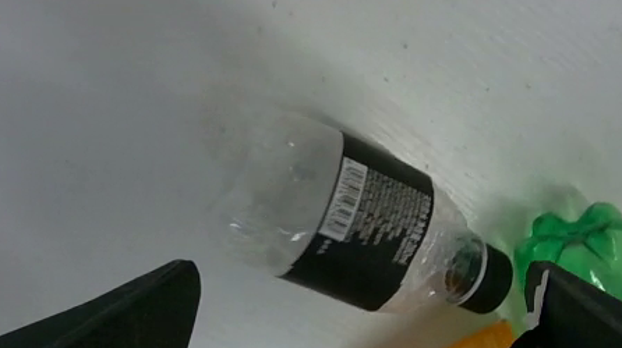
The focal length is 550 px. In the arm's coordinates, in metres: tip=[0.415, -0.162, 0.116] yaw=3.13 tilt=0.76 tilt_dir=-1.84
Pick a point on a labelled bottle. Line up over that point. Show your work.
Labelled bottle: pixel (350, 226)
Where the gripper would land: (335, 239)
Offset right in the image ≈ 0.006 m
Offset up in the image ≈ 0.004 m
Image right, in the arm's axes = (cos(yaw), sin(yaw)) = (cos(3.13), sin(3.13)) = (-1.000, 0.012)
Image up, in the arm's axes = (-sin(yaw), cos(yaw)) = (-0.012, -1.000)
Move = offset right × image right + offset up × image up = 0.006 × (-1.000, 0.012) + 0.004 × (-0.012, -1.000) = (-0.006, -0.004) m
New position = tip + move = (0.415, -0.162) + (-0.006, -0.004) = (0.409, -0.166) m
Length of the move = √((-0.006)² + (-0.004)²) = 0.007 m
Lined up already (within 0.02 m)? 0.007 < 0.02, so yes
